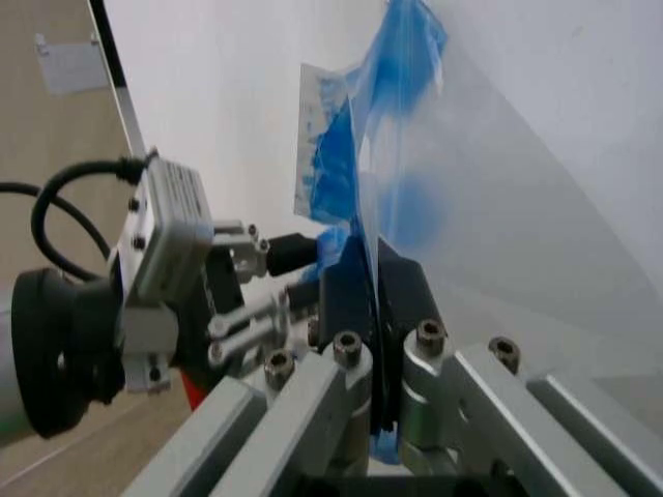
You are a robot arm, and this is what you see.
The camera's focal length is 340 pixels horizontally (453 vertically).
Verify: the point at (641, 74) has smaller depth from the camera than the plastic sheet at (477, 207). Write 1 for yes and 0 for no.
1

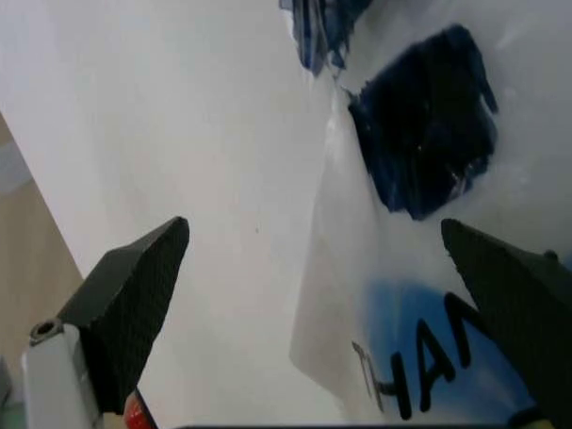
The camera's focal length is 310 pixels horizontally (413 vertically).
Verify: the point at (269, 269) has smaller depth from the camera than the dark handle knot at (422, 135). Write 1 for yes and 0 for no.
0

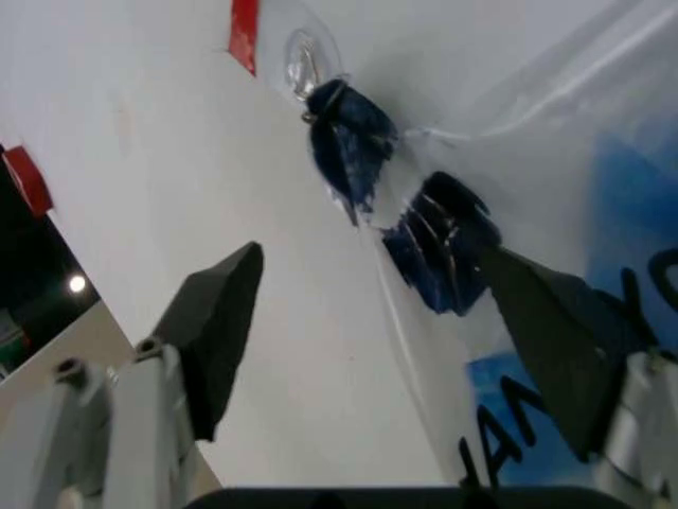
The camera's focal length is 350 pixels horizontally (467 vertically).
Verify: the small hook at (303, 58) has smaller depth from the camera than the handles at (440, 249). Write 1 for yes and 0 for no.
0

